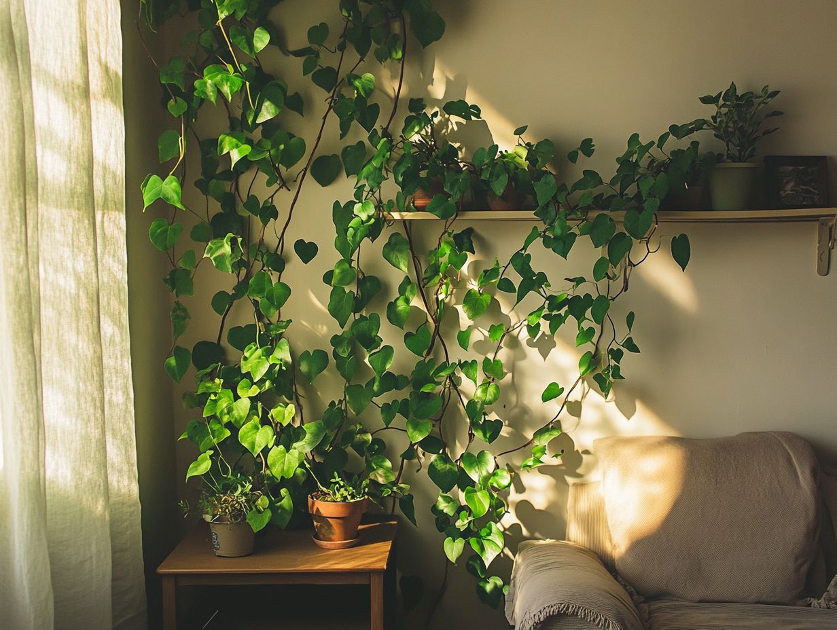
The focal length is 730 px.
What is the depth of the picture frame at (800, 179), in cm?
221.7
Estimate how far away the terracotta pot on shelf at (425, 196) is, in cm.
220.9
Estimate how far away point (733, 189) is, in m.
2.166
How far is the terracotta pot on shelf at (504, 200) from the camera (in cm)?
220.9
